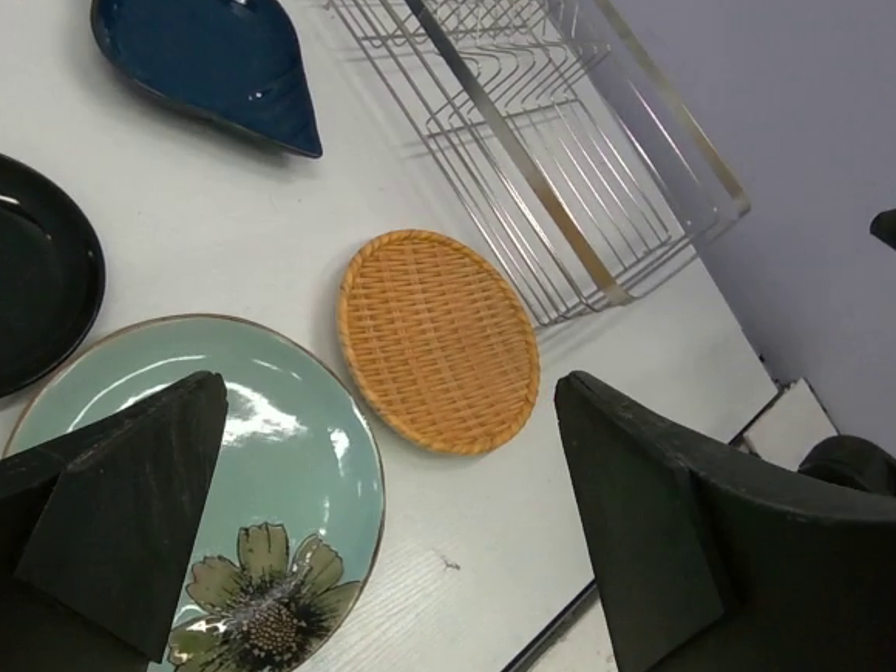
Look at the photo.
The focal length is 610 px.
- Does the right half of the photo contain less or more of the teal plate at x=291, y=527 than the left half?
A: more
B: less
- B
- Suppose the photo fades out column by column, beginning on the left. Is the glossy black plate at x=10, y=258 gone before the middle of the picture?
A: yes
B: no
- A
